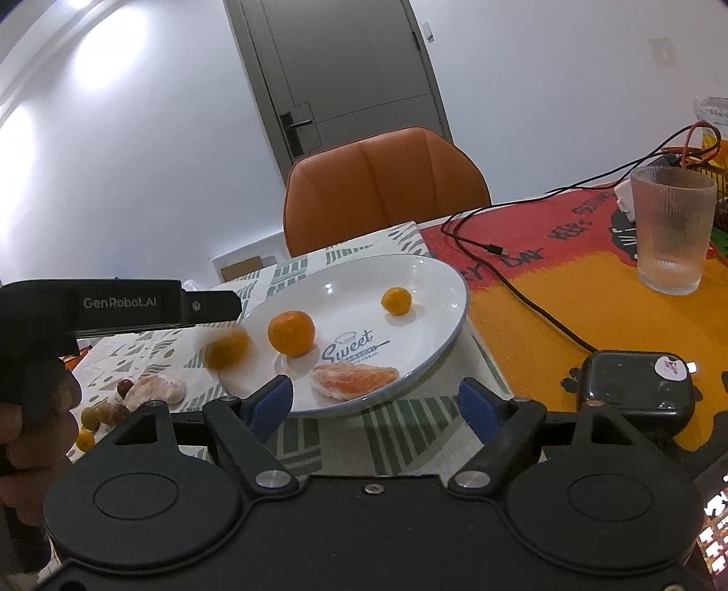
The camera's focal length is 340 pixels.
Which has the lower depth value, the black box at (637,387) or the white plate at (437,291)? Answer: the black box
What's the depth of the small kumquat at (396,301) in this frame? Answer: 28.9 centimeters
Depth estimate for the peeled citrus segment at (354,378), please. Answer: 21.4 centimeters
how far away is the white plate at (437,291) from the point at (242,118) Answer: 162.7 centimeters
